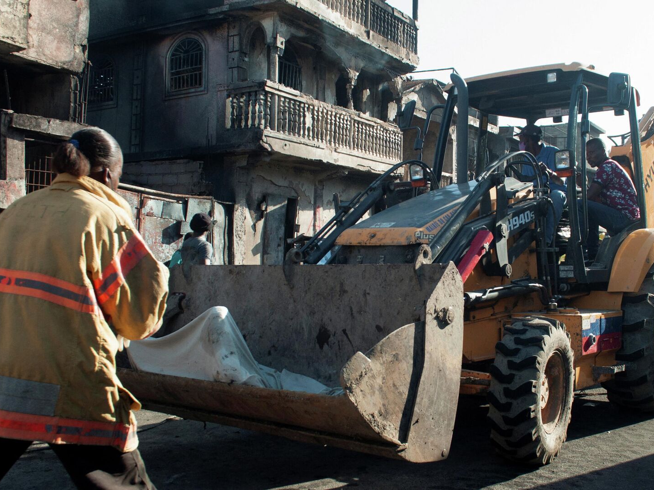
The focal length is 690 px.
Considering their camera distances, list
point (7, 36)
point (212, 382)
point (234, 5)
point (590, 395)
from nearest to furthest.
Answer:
point (212, 382), point (590, 395), point (7, 36), point (234, 5)

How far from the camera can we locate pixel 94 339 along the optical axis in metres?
2.33

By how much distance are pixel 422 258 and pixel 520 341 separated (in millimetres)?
886

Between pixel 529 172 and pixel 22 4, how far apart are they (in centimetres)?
957

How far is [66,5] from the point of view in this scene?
13000 millimetres

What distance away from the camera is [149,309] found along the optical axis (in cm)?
244

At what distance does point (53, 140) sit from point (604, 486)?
11080 millimetres

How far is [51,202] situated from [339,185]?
15809 millimetres

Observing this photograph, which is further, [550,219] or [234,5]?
[234,5]

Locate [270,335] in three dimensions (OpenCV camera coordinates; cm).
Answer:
(-41, 66, 503)

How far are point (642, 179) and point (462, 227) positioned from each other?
288 cm

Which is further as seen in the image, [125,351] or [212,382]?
[125,351]

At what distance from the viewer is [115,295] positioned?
2.38 metres

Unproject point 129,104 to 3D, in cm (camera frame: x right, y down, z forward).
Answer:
(-480, -343, 1715)

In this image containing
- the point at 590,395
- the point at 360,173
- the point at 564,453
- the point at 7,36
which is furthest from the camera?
the point at 360,173

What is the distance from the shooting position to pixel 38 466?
4.53 metres

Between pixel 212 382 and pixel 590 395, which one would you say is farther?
pixel 590 395

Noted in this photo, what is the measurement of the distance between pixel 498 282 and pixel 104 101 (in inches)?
579

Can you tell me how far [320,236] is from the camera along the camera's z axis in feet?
18.4

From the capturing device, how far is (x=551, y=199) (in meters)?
5.66

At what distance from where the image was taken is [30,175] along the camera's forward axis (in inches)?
529

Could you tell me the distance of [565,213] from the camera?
6.26 meters

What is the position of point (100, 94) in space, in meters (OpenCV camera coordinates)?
(-5.70, -3.80, 17.79)
